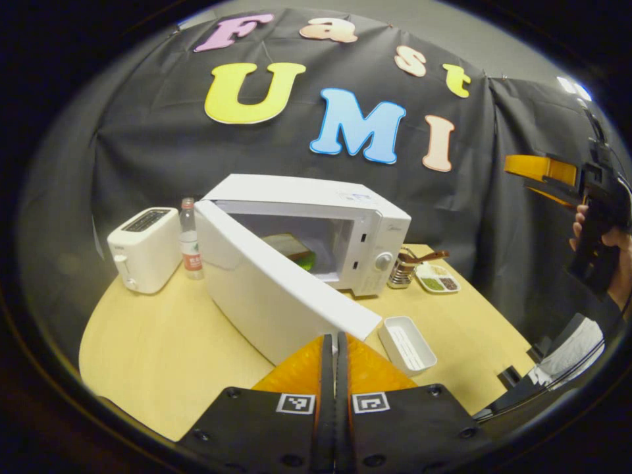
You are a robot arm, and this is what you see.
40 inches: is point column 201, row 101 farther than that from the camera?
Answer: nope
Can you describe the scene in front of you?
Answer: A white microwave with its door open stands on a light wooden table, with a toaster and a bottle to its left and some small containers to its right. Colourful letters hang on a dark curtain behind it. A person's hand holds another gripper at the right edge.
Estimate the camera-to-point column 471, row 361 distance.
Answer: 12.5 inches, roughly.
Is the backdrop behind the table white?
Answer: No, the backdrop is black.
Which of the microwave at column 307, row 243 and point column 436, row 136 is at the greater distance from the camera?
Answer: Point column 436, row 136 is the more distant one.
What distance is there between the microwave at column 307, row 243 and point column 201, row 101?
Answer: My estimate is 27.0 inches.
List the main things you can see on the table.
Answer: Toaster, bottle, microwave, white container, sectioned dish, metal holder
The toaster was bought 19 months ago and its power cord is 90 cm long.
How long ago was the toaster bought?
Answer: 19 months ago
